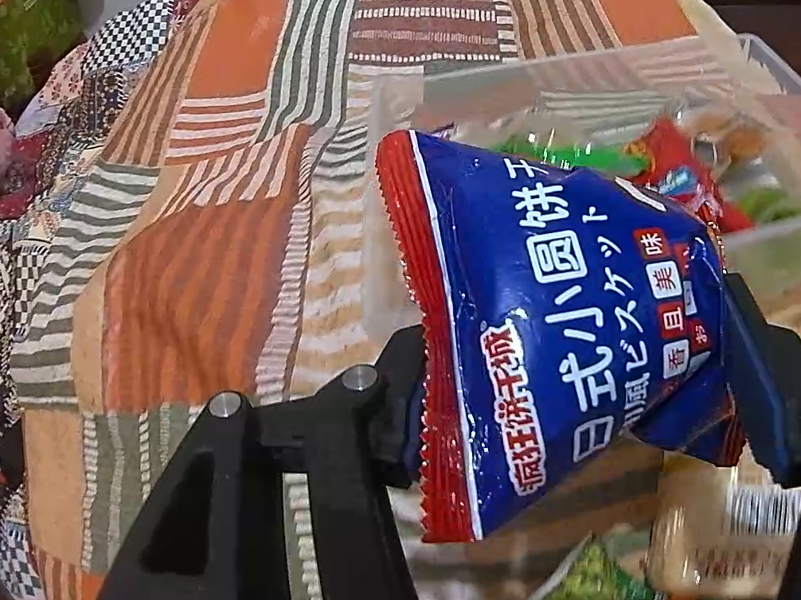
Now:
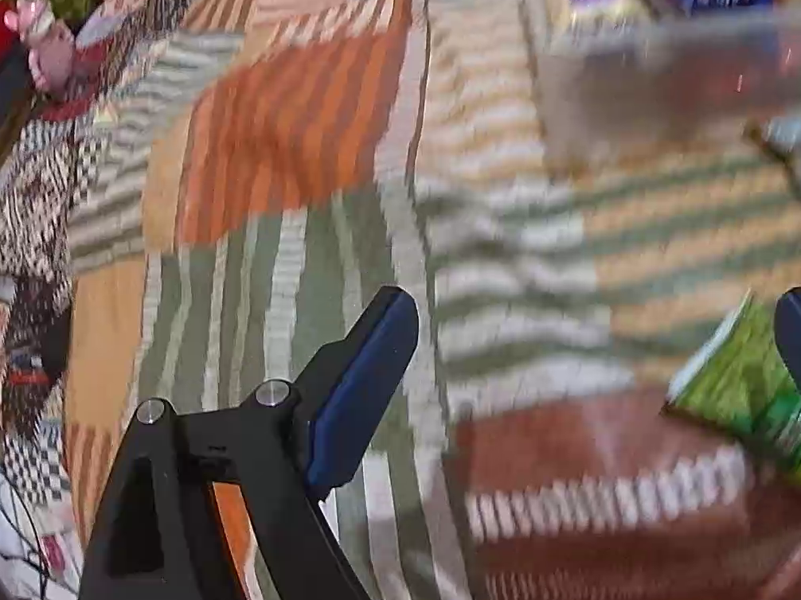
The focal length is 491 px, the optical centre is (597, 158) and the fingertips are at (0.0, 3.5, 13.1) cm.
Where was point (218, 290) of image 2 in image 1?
[145, 461]
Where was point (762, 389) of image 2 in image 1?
out of view
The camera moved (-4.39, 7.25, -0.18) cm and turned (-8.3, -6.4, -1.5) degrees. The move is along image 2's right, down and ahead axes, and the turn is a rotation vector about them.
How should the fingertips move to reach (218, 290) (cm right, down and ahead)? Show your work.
Match in image 1: (145, 461)
Lens distortion: too large to triangulate
Estimated depth: about 19.6 cm
Right of the camera: about -20.2 cm
Down from the camera: about 7.1 cm
Offset = (right, down, depth) - fingertips = (-20.2, 7.1, 19.6) - (0.0, 3.5, 13.1) = (-20.2, 3.6, 6.5) cm
Between the fingers? no
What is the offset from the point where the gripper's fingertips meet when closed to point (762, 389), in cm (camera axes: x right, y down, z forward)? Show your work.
Match in image 1: out of view, so can't triangulate
Estimated depth: about 13.2 cm
Right of the camera: about 5.0 cm
Down from the camera: about 7.1 cm
Offset = (right, down, depth) - fingertips = (5.0, 7.1, 13.2) - (0.0, 3.5, 13.1) = (5.0, 3.6, 0.1) cm
Between the fingers? no
